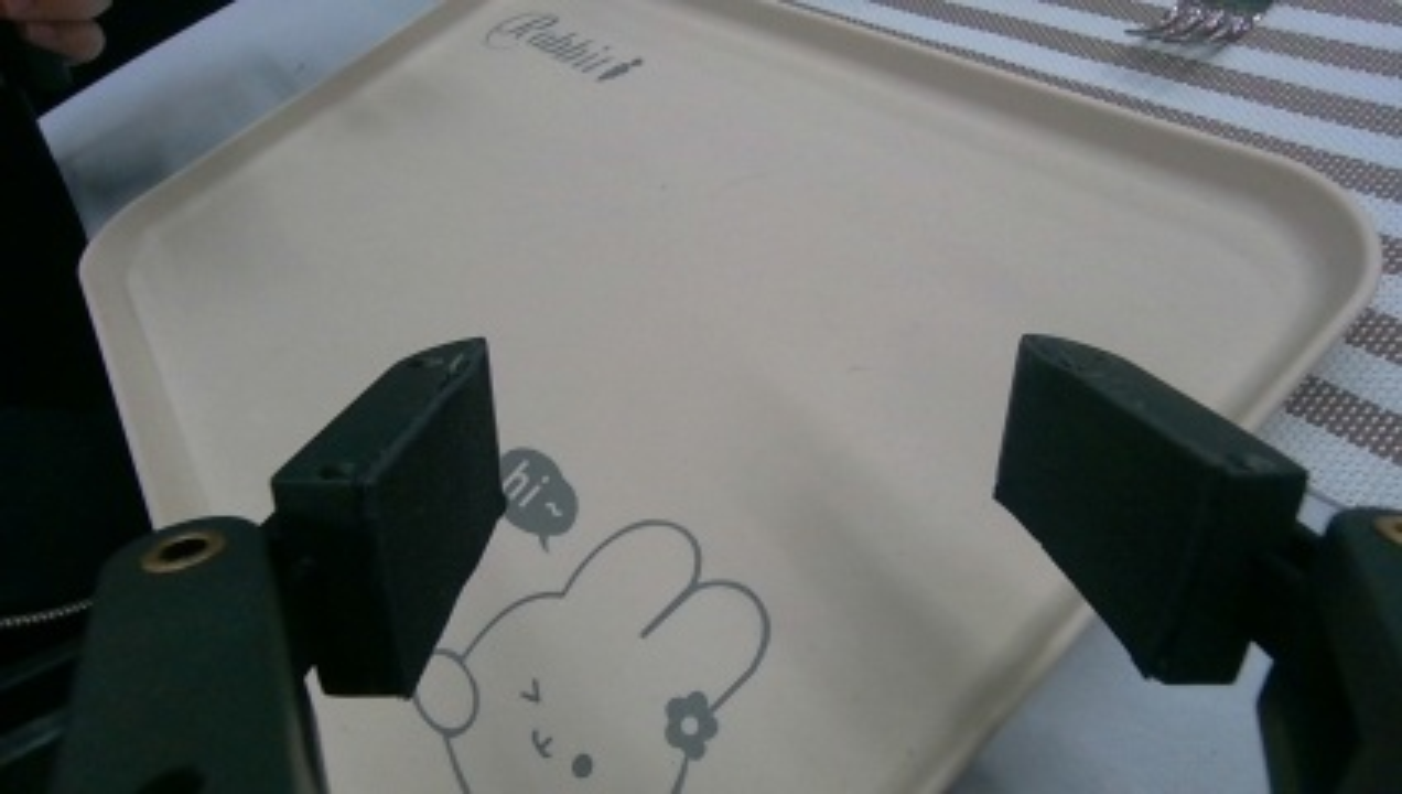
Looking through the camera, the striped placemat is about 20 centimetres away.
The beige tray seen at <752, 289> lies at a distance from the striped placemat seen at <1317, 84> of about 16 centimetres.
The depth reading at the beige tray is 21 centimetres.
